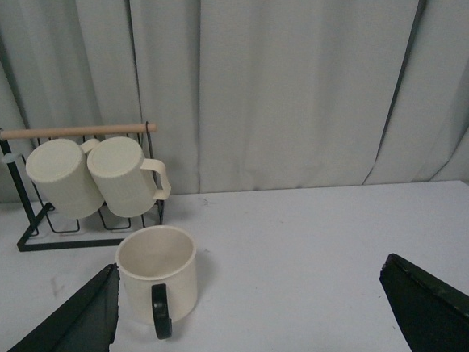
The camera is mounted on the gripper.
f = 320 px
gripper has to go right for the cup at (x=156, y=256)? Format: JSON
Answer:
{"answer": false}
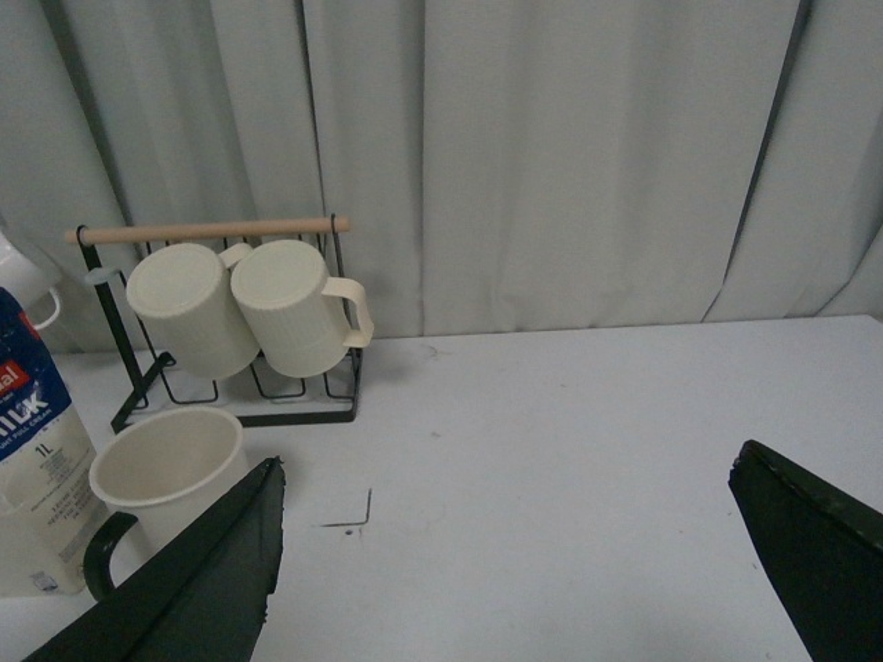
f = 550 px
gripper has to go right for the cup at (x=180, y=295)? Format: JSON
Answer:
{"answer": false}
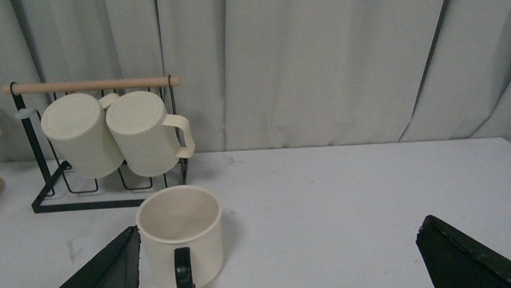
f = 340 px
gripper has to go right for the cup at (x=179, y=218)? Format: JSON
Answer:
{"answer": false}
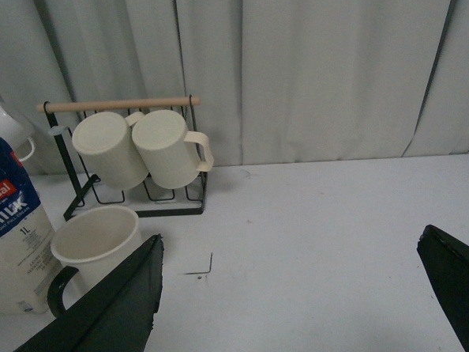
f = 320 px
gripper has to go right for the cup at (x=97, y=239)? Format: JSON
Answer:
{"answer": false}
